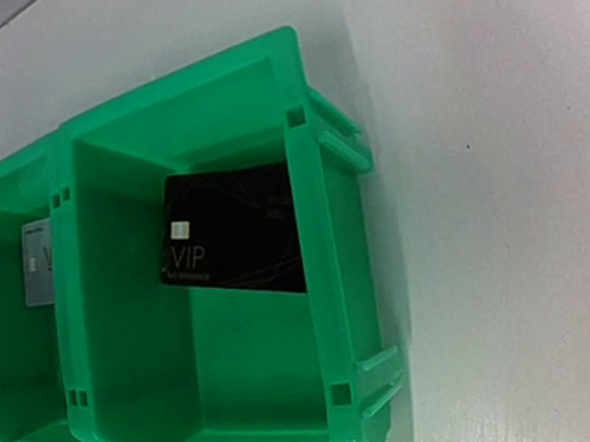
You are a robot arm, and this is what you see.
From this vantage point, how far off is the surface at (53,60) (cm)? Roughly 35.2 centimetres from the viewpoint.
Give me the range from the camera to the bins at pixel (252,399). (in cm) 24.6 centimetres, roughly.
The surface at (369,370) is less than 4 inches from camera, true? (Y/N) N.
